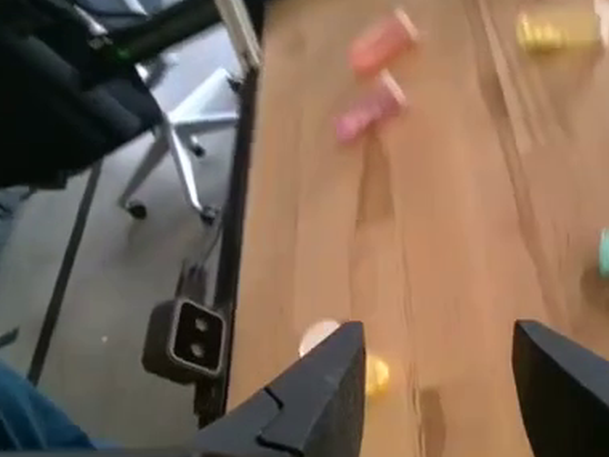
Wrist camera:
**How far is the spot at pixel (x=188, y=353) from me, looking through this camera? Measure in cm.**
34.5cm

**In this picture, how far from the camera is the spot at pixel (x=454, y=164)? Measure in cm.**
35.9cm

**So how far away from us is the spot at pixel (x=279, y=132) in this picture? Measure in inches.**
19.1in

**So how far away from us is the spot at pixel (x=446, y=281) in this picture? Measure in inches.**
12.4in

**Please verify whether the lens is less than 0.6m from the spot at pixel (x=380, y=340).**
Yep

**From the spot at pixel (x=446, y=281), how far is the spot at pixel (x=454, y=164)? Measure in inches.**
3.6in

